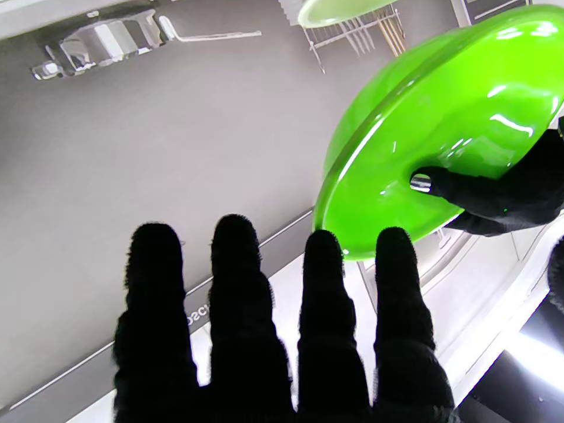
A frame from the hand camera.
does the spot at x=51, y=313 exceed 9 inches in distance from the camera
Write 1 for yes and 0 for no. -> 1
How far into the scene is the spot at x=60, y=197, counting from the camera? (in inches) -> 15.1 inches.
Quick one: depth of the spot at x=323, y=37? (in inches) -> 18.9 inches.
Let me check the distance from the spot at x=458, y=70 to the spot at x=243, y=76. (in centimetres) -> 31.7 centimetres.
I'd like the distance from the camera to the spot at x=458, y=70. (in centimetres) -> 18.6 centimetres.
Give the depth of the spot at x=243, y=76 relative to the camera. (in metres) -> 0.442 metres.
